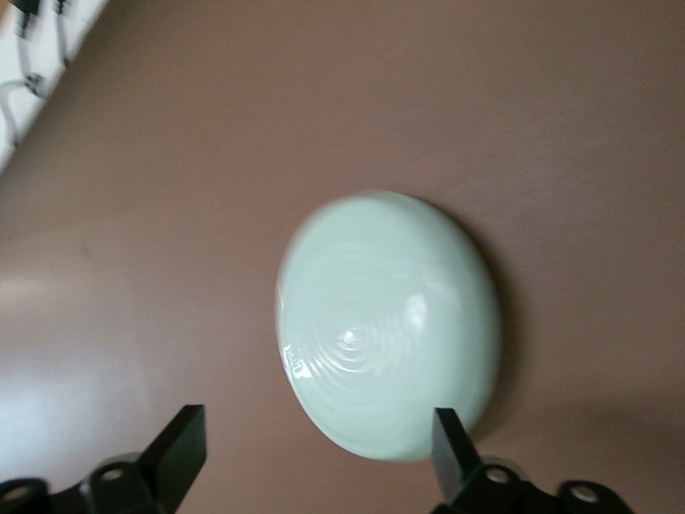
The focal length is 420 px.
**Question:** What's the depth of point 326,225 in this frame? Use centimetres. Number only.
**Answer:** 30.9

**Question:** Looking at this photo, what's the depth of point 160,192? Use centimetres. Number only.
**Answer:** 47.4

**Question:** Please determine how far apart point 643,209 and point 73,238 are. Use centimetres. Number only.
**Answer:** 68.7

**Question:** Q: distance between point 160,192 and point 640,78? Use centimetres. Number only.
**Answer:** 45.0

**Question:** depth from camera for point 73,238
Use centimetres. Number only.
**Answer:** 61.1

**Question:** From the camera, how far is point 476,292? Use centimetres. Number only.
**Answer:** 24.9

